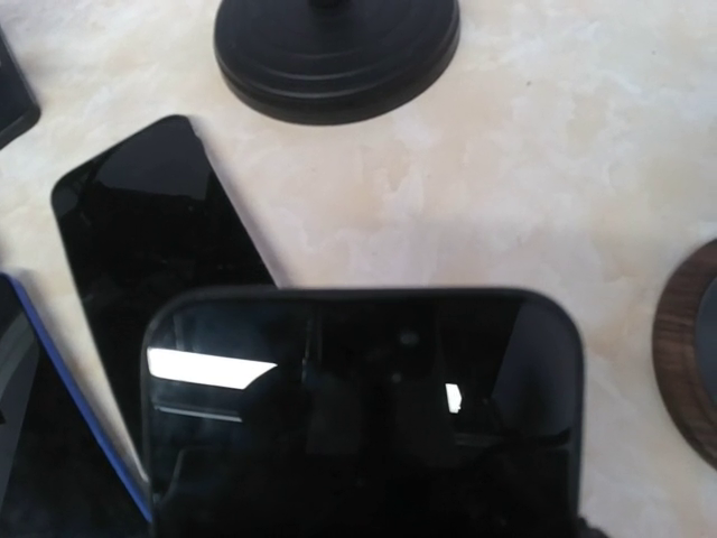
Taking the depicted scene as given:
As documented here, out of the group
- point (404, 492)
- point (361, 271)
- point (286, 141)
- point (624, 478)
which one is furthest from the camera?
point (286, 141)

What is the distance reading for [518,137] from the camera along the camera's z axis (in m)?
0.218

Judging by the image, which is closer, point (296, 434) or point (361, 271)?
point (296, 434)

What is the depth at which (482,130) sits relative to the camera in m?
0.221

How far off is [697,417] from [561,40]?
16.5 centimetres

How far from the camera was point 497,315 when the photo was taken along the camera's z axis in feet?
0.275

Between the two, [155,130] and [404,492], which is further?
[155,130]

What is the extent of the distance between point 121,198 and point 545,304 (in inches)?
7.40

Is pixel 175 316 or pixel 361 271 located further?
pixel 361 271

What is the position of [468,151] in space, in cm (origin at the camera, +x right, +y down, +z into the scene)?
(4.5, -4.6, 21.8)

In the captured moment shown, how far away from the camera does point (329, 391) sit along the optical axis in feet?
0.279

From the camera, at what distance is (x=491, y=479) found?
83 millimetres

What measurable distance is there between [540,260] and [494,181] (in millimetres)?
36

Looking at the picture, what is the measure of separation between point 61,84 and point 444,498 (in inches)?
10.85

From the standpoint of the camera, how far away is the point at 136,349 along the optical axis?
7.68 inches

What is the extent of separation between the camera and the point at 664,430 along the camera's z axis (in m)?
0.169

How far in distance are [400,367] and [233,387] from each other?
0.026m

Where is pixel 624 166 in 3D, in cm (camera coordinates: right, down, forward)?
(10.5, -4.0, 20.7)

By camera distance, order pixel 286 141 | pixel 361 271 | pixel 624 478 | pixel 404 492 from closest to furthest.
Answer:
pixel 404 492
pixel 624 478
pixel 361 271
pixel 286 141

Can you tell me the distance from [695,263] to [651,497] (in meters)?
0.082

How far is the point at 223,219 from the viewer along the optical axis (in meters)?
0.211

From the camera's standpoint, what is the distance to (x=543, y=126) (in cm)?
21.8

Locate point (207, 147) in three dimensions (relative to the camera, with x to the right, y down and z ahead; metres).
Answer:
(-0.061, -0.052, 0.235)
